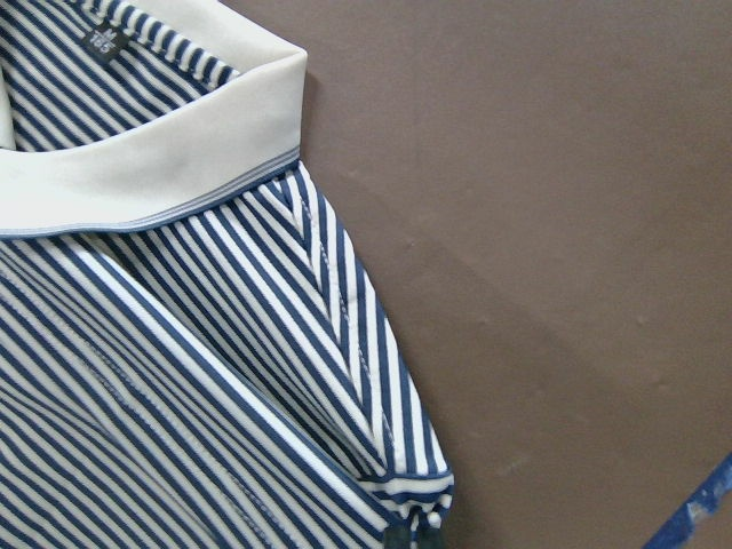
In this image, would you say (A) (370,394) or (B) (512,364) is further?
(B) (512,364)

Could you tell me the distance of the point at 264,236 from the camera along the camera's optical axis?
0.195 m

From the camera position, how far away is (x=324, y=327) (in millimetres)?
185

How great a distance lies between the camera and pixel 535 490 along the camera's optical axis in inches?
7.69

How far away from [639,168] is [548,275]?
0.172 feet

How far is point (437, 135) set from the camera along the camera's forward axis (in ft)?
0.668

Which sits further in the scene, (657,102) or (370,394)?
(657,102)

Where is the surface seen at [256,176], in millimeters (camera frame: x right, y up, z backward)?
(-42, 36, -199)

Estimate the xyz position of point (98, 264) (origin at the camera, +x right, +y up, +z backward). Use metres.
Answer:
(-0.092, 0.003, -0.181)

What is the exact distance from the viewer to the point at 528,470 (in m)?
0.196

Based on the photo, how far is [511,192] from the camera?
0.658 feet

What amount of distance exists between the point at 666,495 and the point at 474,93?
165 mm

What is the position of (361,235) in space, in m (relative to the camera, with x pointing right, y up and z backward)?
(-0.002, 0.015, -0.204)

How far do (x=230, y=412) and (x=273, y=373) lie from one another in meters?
0.021

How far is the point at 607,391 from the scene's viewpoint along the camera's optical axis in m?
0.195

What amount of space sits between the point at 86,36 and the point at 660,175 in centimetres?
23.0

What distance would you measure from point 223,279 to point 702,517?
193 millimetres

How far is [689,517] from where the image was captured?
0.191m

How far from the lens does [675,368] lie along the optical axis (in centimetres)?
19.4

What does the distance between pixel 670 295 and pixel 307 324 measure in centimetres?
13.4
